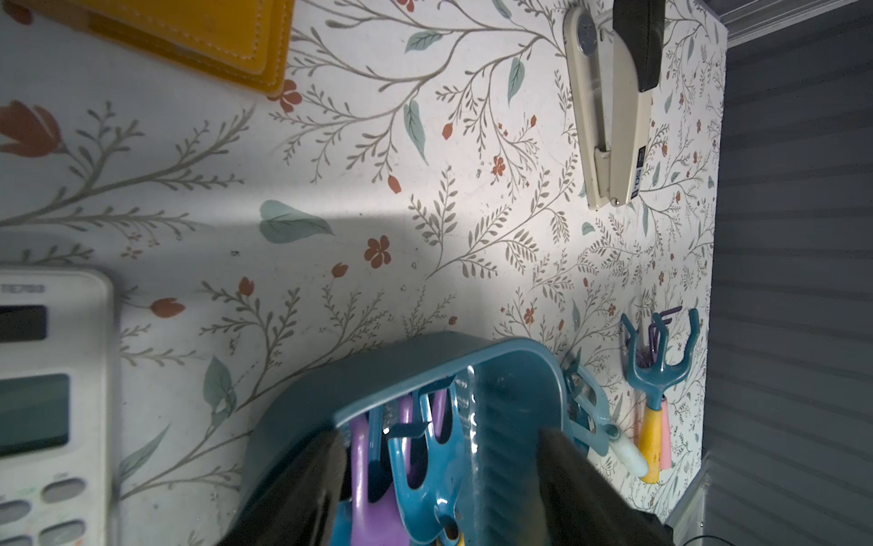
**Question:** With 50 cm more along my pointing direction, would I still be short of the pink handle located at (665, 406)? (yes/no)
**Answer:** No.

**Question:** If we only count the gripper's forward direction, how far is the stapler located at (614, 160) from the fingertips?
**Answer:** ~20.4 cm.

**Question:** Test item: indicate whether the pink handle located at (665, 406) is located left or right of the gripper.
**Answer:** Right.

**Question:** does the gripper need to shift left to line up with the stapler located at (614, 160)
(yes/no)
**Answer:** No.

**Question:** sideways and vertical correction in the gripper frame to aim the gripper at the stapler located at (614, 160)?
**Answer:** Right: 14.9 cm; up: 5.1 cm.

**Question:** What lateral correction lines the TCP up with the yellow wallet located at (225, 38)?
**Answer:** Left: 7.4 cm.

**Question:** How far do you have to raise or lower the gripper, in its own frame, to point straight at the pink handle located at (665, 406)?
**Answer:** Down: 22.2 cm.

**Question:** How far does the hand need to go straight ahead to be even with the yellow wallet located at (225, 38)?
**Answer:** ~6.9 cm.

